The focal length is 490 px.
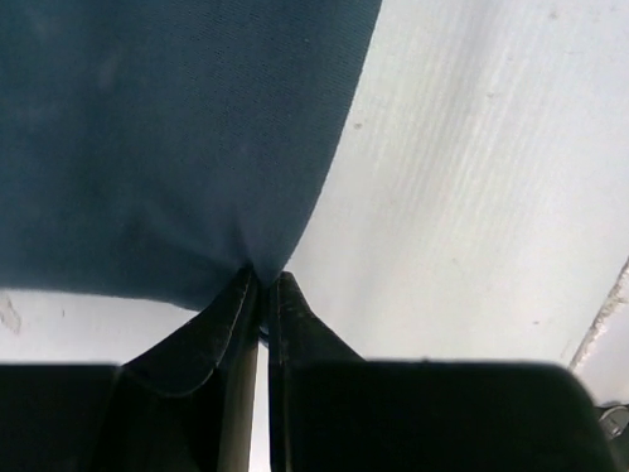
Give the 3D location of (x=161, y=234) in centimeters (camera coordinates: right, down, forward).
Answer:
(-5.1, -0.1, 16.1)

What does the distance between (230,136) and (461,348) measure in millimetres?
167

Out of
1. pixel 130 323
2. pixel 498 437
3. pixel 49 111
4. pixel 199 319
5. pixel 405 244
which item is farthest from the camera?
pixel 405 244

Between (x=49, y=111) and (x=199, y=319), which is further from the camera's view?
(x=49, y=111)

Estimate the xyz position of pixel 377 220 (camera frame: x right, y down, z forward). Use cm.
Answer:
(2.5, -0.6, 19.8)

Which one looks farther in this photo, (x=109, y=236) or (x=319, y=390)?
(x=109, y=236)

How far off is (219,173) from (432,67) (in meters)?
0.09

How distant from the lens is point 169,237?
162mm

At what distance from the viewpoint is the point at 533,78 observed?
193mm

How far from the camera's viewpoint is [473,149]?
7.81 inches

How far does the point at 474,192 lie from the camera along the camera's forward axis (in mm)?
209

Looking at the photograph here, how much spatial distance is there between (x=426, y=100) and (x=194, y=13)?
0.09 meters

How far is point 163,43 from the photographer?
0.451 ft

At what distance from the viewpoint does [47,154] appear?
14.3 centimetres

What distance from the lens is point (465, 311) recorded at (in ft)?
0.79

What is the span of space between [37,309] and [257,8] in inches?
4.92

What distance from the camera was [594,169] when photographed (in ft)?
0.74

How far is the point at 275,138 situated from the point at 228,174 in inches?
0.73

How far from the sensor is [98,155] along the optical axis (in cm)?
14.7

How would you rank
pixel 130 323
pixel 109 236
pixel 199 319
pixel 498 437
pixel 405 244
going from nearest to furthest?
pixel 498 437
pixel 199 319
pixel 109 236
pixel 130 323
pixel 405 244

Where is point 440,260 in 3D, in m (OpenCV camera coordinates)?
(0.055, 0.011, 0.220)

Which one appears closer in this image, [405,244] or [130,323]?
[130,323]

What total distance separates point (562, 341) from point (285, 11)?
0.770 feet
